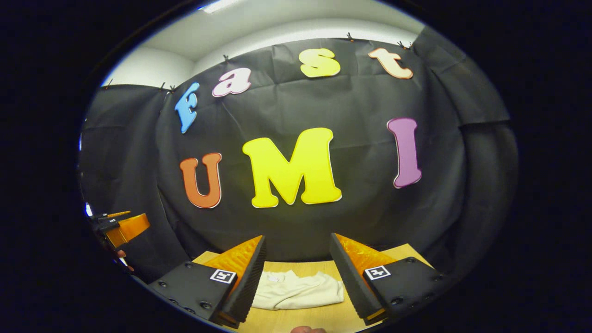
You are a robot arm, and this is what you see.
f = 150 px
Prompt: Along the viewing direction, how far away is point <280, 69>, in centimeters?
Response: Close to 57.1 cm.

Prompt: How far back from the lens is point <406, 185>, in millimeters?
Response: 492 mm from the camera.

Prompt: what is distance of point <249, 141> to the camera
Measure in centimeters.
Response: Somewhere near 59.0 cm.

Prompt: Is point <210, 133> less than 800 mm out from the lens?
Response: yes

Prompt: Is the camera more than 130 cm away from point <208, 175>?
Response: no

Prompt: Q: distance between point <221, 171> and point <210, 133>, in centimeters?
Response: approx 22.4 cm

